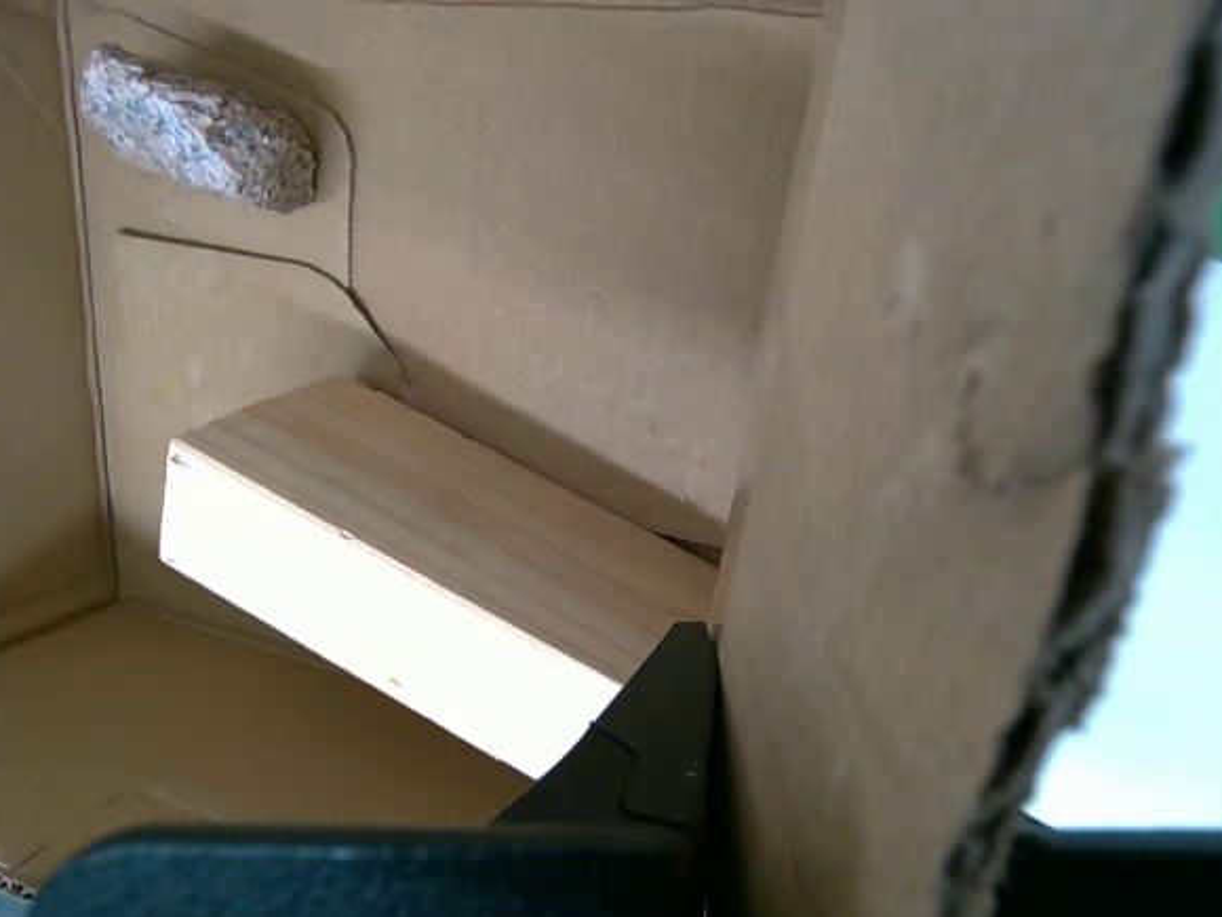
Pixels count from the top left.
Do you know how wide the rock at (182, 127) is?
0.028 m
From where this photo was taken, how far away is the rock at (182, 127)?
0.216 m
